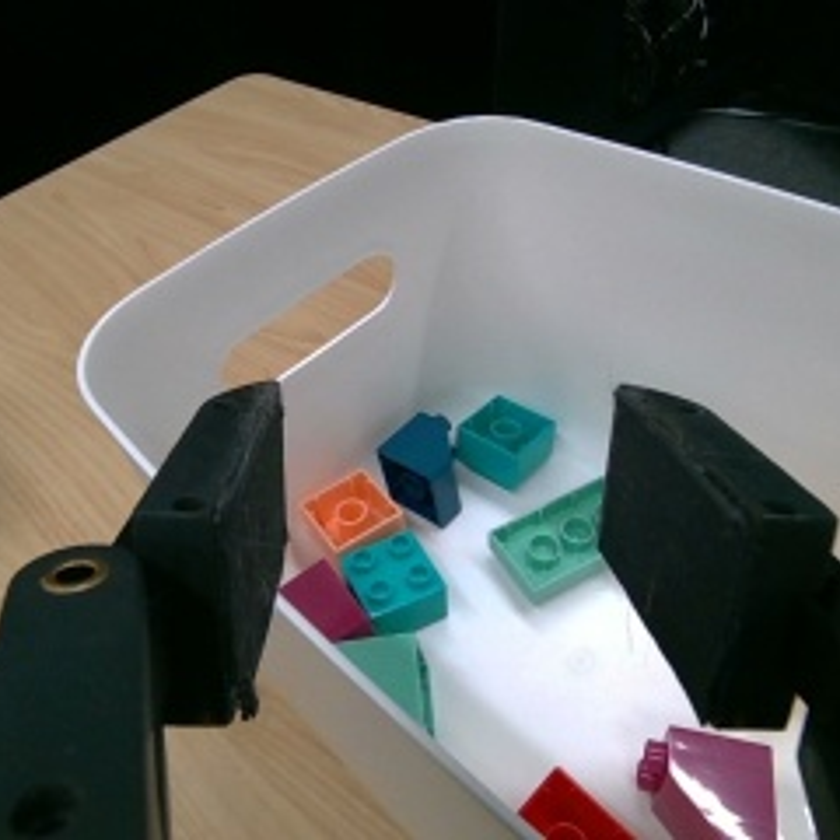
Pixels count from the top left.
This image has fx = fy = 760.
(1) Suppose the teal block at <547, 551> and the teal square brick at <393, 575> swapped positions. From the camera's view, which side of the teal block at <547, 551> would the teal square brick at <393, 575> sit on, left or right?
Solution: right
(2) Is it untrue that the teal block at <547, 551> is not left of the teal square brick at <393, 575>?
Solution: no
